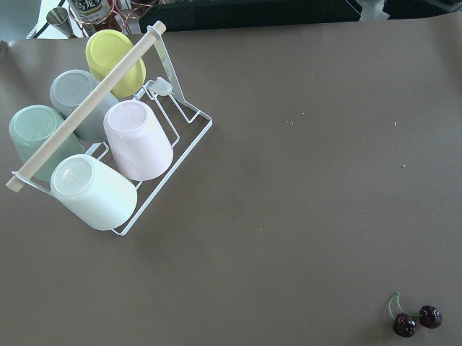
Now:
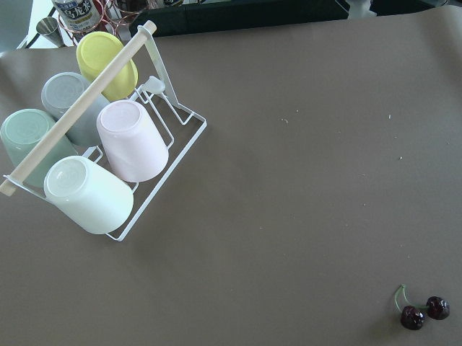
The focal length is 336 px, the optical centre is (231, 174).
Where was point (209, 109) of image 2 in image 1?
[215, 107]
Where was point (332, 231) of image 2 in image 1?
[331, 235]
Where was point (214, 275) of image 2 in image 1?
[213, 274]
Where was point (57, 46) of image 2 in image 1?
[66, 36]
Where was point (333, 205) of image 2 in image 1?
[334, 210]
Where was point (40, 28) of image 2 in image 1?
[50, 18]
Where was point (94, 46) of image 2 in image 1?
[103, 44]
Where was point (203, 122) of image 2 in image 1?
[209, 120]
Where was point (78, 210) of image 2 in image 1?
[83, 208]
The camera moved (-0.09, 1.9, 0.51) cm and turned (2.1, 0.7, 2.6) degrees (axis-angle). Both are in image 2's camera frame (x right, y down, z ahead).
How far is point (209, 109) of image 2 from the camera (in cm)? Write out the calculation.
Match in image 1: (215, 107)
Lens distortion: small
With the camera's turn undone = (215, 107) rotated by (-2.1, -0.7, -2.6) degrees = (208, 121)
Shift in y = 121 − 109 = 12 px
Pixels from centre = 121 − 174 = -53 px
Depth = (focal length × move down − pixels from centre × move ahead) / shift = (336 × 1.9 − (-53) × 0.51) / 12 = (638.4 − (-27.03)) / 12 = 665.43 / 12 = 55.5 cm
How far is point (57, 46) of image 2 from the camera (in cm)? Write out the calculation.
Match in image 1: (66, 36)
Lens distortion: small
With the camera's turn undone = (66, 36) rotated by (-2.1, -0.7, -2.6) degrees = (57, 57)
Shift in y = 57 − 46 = 11 px
Pixels from centre = 57 − 174 = -117 px
Depth = (focal length × move down − pixels from centre × move ahead) / shift = (336 × 1.9 − (-117) × 0.51) / 11 = (638.4 − (-59.67)) / 11 = 698.07 / 11 = 63.5 cm
